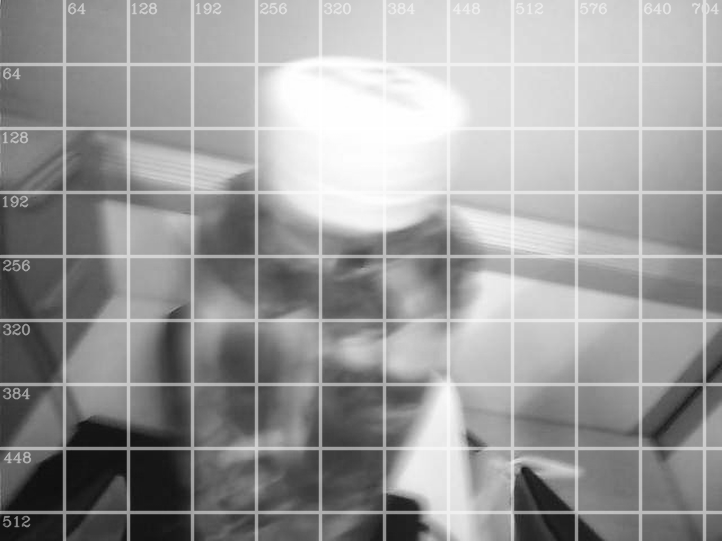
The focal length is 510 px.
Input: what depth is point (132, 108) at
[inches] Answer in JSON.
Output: {"value_in": 11.3}
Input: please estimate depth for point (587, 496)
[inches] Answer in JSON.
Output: {"value_in": 13.5}
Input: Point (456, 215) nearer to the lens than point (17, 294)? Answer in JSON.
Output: {"value": false}
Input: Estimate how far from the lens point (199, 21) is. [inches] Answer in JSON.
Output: {"value_in": 10.2}
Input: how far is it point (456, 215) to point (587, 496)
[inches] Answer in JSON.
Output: {"value_in": 8.2}
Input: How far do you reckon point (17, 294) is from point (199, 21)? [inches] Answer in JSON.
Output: {"value_in": 6.2}
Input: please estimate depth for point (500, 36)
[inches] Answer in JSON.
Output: {"value_in": 10.1}
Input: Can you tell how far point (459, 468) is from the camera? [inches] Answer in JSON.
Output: {"value_in": 10.6}
